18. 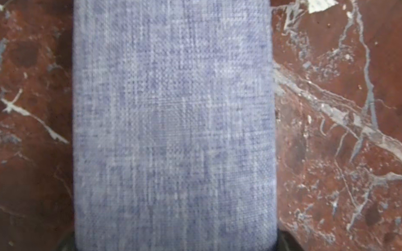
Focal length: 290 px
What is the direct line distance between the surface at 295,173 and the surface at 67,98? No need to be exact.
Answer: 11cm
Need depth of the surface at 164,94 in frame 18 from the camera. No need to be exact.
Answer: 8cm
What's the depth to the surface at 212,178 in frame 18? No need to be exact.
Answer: 8cm
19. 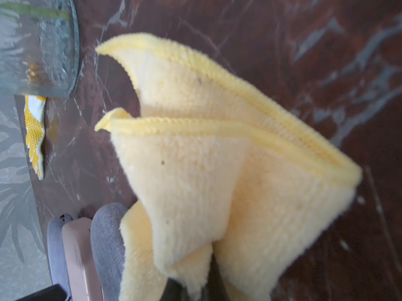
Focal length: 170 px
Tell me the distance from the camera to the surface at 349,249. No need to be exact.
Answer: 7cm
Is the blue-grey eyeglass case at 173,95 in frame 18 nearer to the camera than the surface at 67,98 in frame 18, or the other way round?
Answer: The blue-grey eyeglass case at 173,95 in frame 18
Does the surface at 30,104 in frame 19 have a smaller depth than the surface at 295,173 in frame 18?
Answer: No
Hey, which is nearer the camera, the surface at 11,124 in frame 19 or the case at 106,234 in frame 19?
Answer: The case at 106,234 in frame 19
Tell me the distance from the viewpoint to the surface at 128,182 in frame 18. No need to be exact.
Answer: 8cm
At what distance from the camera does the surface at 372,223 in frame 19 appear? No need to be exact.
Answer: 6cm
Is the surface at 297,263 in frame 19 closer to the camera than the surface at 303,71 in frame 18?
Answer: Yes
